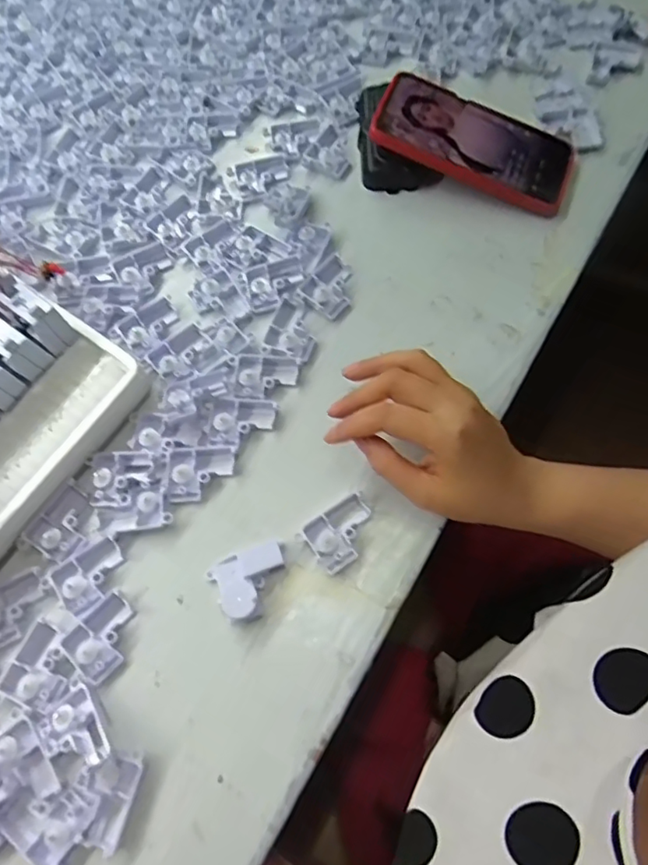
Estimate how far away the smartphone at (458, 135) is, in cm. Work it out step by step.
Edge pixels: (379, 103), (568, 185)
Actual size across the view ≈ 16.8 cm
Apparent size = sqrt((568 - 379)^2 + (185 - 103)^2) = 206 px
Focal length ≈ 580 px
Depth = focal length * actual size / apparent size = 580 * 16.8 / 206 = 47.3 cm
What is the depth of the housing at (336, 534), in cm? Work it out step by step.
Edge pixels: (312, 552), (371, 512)
Actual size across the view ≈ 4.7 cm
Apparent size = sqrt((371 - 312)^2 + (552 - 512)^2) = 71 px
Depth = focal length * actual size / apparent size = 580 * 4.7 / 71 = 38.4 cm
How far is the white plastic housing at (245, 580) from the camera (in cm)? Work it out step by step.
Edge pixels: (207, 578), (281, 546)
Actual size across the view ≈ 5.1 cm
Apparent size = sqrt((281 - 207)^2 + (578 - 546)^2) = 81 px
Depth = focal length * actual size / apparent size = 580 * 5.1 / 81 = 36.5 cm
